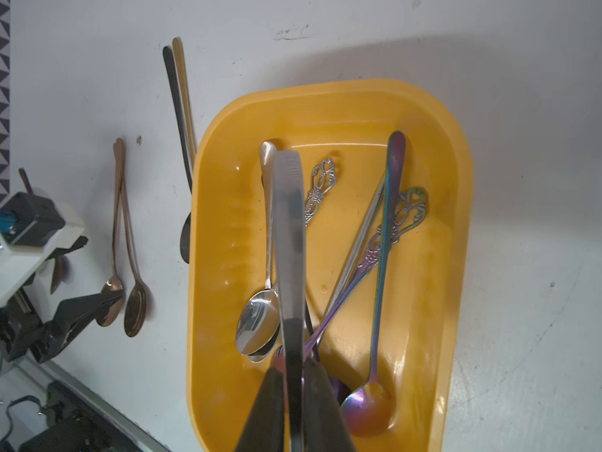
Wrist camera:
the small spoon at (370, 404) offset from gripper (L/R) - 6.6 cm right
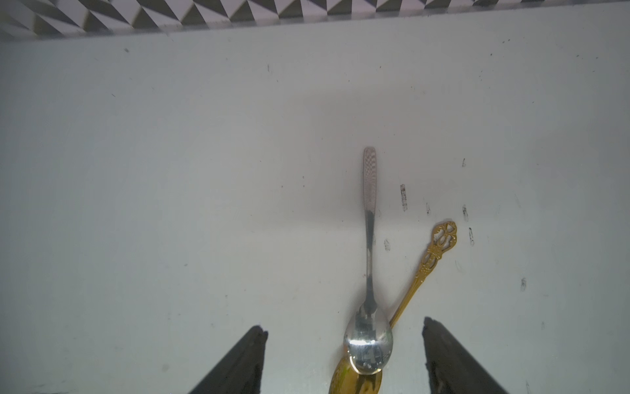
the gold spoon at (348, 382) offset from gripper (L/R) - 1.3 cm right
